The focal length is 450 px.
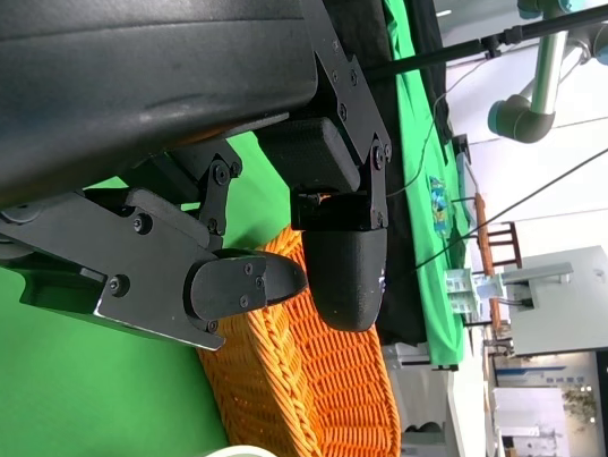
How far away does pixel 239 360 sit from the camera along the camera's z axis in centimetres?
30.3

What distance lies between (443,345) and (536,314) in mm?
524

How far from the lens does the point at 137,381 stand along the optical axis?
0.28 metres

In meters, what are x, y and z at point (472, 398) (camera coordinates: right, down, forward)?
(0.517, 0.521, 1.345)

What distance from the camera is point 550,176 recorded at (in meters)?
1.79

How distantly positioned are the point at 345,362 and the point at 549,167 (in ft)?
5.48

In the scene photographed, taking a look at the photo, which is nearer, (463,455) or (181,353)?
(181,353)

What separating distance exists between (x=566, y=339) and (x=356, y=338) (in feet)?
3.26

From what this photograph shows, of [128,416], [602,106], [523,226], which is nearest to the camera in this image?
[128,416]

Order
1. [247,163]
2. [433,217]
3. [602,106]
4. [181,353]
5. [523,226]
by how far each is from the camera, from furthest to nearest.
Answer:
[523,226]
[602,106]
[433,217]
[247,163]
[181,353]

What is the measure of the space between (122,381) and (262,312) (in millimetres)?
94

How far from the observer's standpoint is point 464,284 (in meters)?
0.95

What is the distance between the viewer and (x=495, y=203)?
1.94 m

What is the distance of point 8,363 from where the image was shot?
0.716 ft

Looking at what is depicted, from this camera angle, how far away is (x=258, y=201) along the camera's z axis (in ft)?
1.45

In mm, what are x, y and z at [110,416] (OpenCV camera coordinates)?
(-111, 108, 263)

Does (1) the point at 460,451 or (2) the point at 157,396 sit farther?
(1) the point at 460,451

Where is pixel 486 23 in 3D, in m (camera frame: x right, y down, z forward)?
(0.579, -0.652, 1.371)

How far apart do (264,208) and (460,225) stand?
0.89 metres

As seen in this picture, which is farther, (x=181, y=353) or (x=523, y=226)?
(x=523, y=226)

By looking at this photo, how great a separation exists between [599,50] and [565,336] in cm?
85.6

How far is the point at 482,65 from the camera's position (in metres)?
1.61

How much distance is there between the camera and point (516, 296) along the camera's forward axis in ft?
4.64
